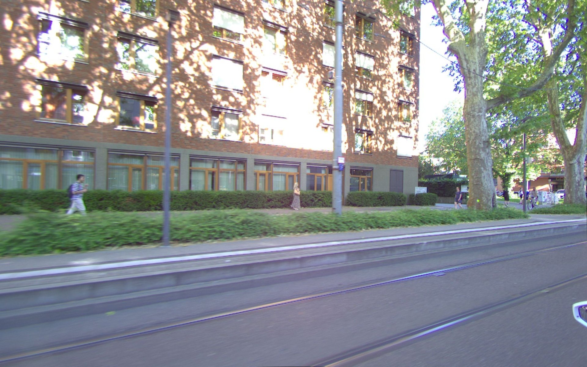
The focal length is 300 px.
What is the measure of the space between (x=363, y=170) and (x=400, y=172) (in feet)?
12.1

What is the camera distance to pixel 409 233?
7.71 m

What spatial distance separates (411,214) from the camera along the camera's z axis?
34.5 feet

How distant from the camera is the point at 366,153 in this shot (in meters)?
25.1

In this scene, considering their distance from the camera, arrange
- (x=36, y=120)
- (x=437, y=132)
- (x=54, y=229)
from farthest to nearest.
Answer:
1. (x=437, y=132)
2. (x=36, y=120)
3. (x=54, y=229)

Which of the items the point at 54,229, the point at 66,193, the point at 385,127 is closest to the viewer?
the point at 54,229

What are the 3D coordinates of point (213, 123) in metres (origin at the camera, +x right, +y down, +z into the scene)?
(-5.21, -3.78, 19.15)

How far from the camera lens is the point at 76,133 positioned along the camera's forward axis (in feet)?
49.2

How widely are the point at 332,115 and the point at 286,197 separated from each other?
34.2 ft

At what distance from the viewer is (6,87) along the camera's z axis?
44.8 ft

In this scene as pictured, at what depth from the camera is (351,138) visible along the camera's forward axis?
2427 centimetres

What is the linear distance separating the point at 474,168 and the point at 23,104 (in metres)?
20.9

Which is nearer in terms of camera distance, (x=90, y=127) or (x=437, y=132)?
(x=90, y=127)

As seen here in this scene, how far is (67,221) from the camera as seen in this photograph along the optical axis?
19.0ft

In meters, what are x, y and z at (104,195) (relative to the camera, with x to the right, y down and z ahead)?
(-8.93, 0.43, 14.03)

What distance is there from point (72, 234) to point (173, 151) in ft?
40.6

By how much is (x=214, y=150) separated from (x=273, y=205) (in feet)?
16.0

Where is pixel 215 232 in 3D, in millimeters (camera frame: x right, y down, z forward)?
(-1852, 1031, 6908)

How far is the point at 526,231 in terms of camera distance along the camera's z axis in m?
9.42

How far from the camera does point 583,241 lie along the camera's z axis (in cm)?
901

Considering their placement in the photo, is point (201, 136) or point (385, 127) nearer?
point (201, 136)

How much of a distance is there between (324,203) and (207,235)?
563 inches

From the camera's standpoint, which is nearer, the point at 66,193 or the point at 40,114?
the point at 66,193
